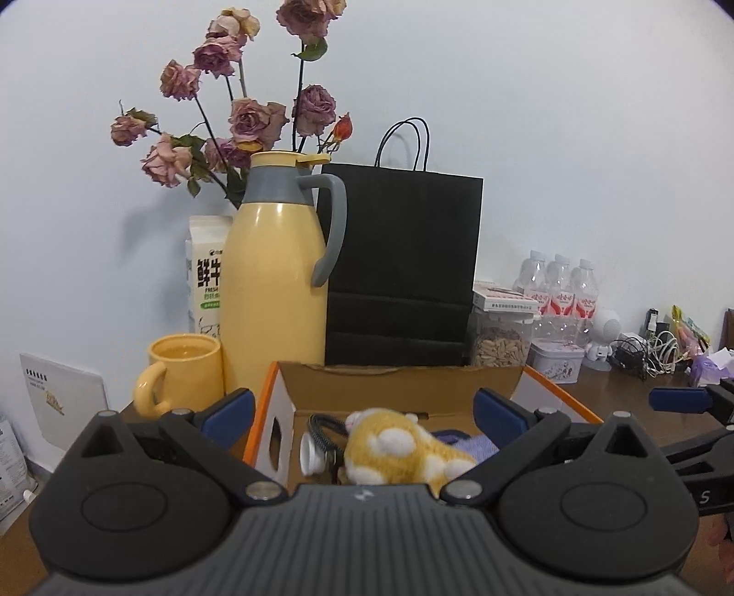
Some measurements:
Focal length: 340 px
From where the picture was taken, the surface at [561, 111] is about 22.1 inches away.
The range from the camera to the surface at [494, 104] is 22.2 inches.
The z-distance from the camera to the surface at [516, 242] is 24.7 inches.
